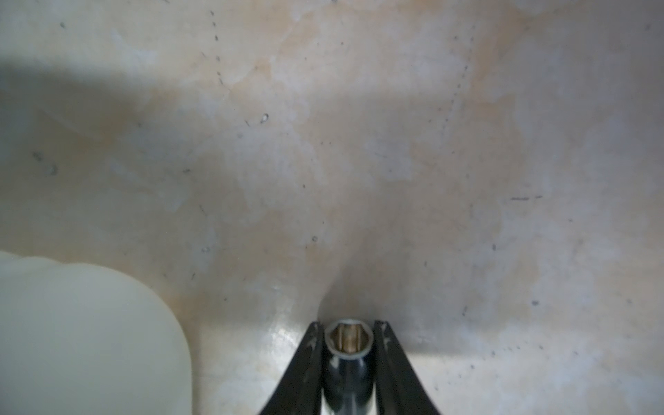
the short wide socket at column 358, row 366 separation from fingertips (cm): 2.1
